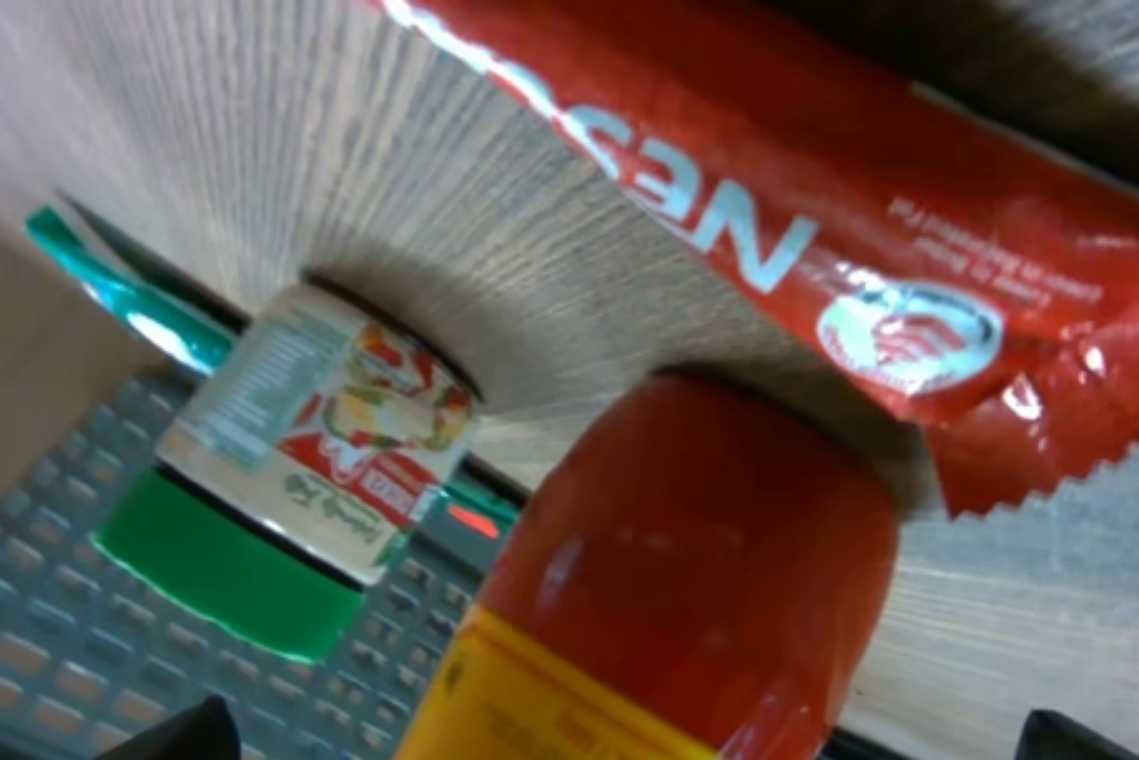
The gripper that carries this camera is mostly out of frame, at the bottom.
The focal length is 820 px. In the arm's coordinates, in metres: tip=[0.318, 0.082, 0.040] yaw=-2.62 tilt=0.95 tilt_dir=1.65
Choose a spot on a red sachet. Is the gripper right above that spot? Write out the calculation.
Red sachet: pixel (1047, 312)
Spot straight below the gripper: (838, 375)
Error right in the image ≈ 0.010 m
Error up in the image ≈ 0.046 m
Image right, in the arm's axes = (cos(yaw), sin(yaw)) = (cos(-2.62), sin(-2.62)) = (-0.867, -0.498)
Image up, in the arm's axes = (-sin(yaw), cos(yaw)) = (0.498, -0.867)
Move = error right × image right + error up × image up = 0.010 × (-0.867, -0.498) + 0.046 × (0.498, -0.867) = (0.014, -0.045) m
New position = tip + move = (0.318, 0.082) + (0.014, -0.045) = (0.332, 0.037) m
Length of the move = √(0.014² + (-0.045)²) = 0.047 m
Lined up (within 0.02 m)? 0.047 ≥ 0.02, so no
